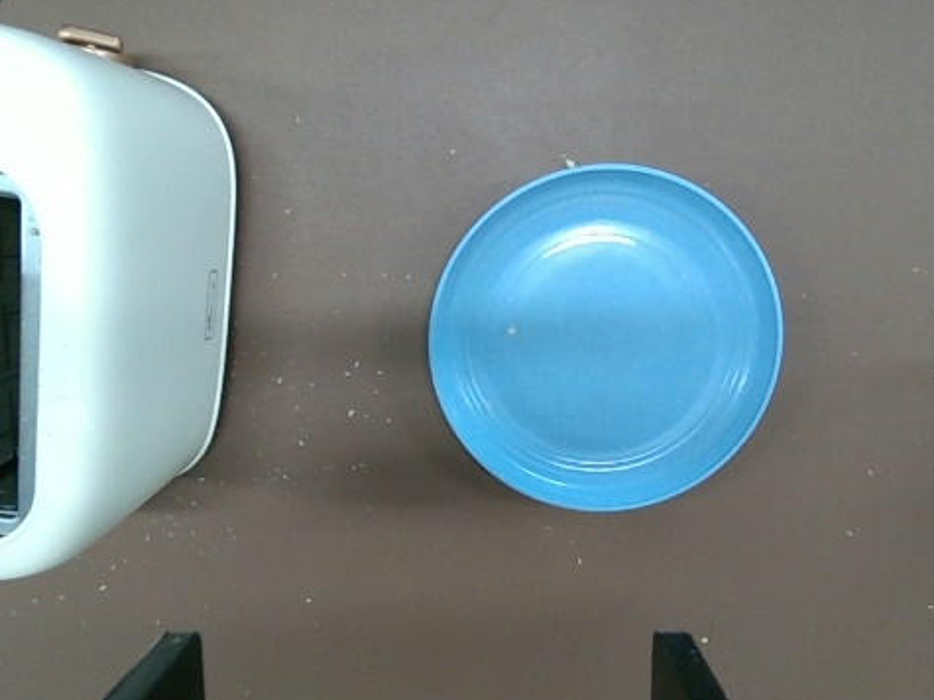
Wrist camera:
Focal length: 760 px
A straight line from the toaster at x=101, y=293 to the blue plate at x=608, y=339 would be 0.270m long.
The depth of the toaster is 0.290m.
The width of the blue plate is 0.199m.
